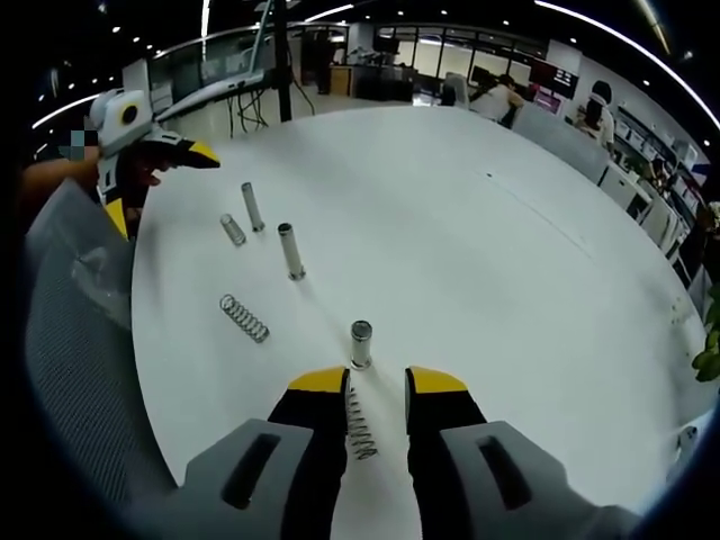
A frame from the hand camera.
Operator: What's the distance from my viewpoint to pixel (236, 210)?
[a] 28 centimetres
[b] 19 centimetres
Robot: [a]
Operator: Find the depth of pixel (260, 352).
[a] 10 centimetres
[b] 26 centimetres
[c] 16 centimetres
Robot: [c]
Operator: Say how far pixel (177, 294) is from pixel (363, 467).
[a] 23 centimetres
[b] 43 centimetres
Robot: [a]
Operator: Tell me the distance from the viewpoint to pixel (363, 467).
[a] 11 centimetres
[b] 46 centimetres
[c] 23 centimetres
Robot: [a]
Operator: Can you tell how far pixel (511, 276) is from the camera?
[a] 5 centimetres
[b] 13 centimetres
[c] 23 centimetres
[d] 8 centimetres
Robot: [c]
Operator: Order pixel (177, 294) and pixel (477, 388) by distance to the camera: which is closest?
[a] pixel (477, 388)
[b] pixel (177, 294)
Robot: [a]
